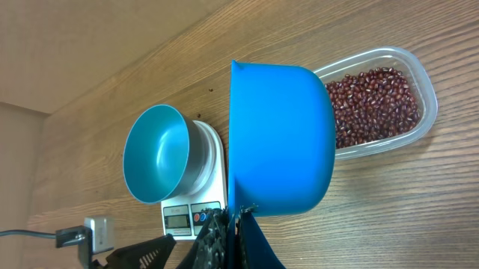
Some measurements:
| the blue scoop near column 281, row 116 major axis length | 64 mm. |
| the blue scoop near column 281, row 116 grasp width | 42 mm. |
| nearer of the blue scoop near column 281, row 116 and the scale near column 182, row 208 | The blue scoop. |
